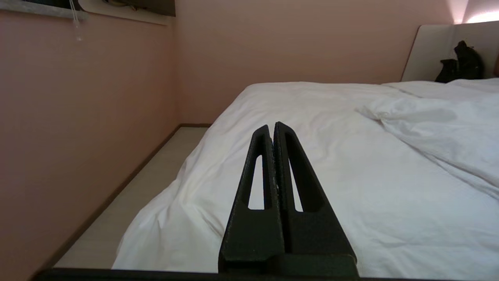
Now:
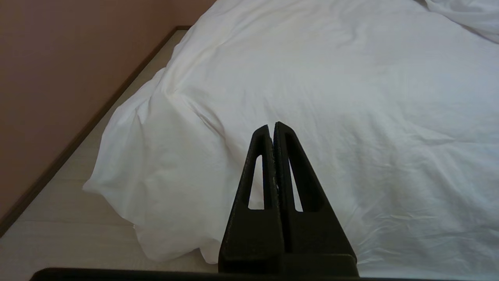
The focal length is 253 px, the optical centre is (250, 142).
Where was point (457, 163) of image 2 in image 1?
[412, 263]
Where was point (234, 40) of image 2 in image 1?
[234, 157]
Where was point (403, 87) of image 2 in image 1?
[362, 200]
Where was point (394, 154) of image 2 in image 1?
[361, 255]
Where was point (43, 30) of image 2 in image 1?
[74, 135]
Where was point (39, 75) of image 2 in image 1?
[62, 171]
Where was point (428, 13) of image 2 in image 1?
[384, 133]
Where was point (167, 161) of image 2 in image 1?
[177, 260]
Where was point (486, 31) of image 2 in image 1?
[424, 151]
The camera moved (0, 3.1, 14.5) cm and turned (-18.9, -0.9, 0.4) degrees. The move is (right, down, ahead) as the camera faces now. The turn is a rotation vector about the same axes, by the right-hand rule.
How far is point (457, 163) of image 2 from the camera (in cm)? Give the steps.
In image 1: (412, 263)
Lens distortion: small
Corrected for the turn = (412, 263) rotated by (18.9, 0.9, -0.4) degrees = (403, 171)
Parallax in x = 403 - 457 = -54 px
Pixels from centre = 403 - 250 = 153 px
Depth = (focal length * move right - pixels from centre * move ahead) / parallax = (253 * 0 - 153 * 14.5) / (-54) = (0 - 2218.5) / (-54) = -2218.5 / (-54) = 41.1 cm
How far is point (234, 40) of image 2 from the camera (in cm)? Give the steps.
In image 1: (234, 157)
Lens distortion: small
Corrected for the turn = (234, 157) rotated by (18.9, 0.9, -0.4) degrees = (237, 72)
Parallax in y = 72 - 40 = 32 px
Pixels from centre = 72 - 142 = -70 px
Depth = (focal length * move down - pixels from centre * move ahead) / parallax = (253 * 3.1 - (-70) * 14.5) / 32 = (784.3 - (-1015)) / 32 = 1799.3 / 32 = 56.2 cm
